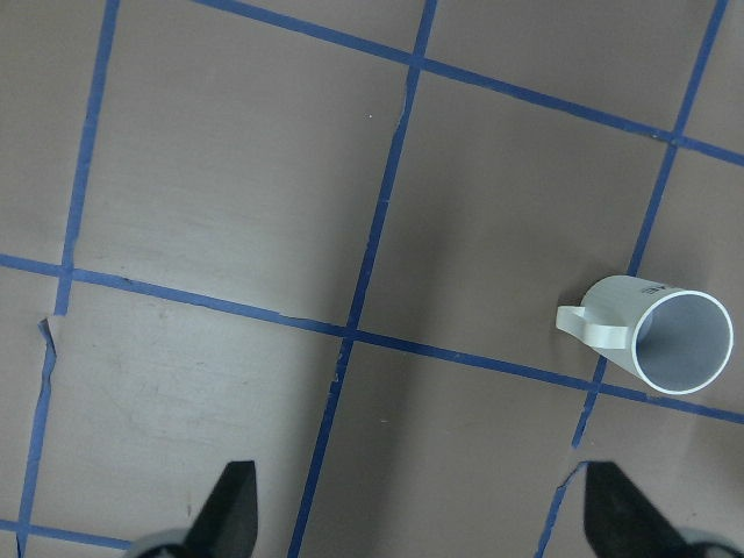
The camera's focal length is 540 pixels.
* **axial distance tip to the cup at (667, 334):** 32.1 centimeters
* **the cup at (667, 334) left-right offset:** 25.1 centimeters right
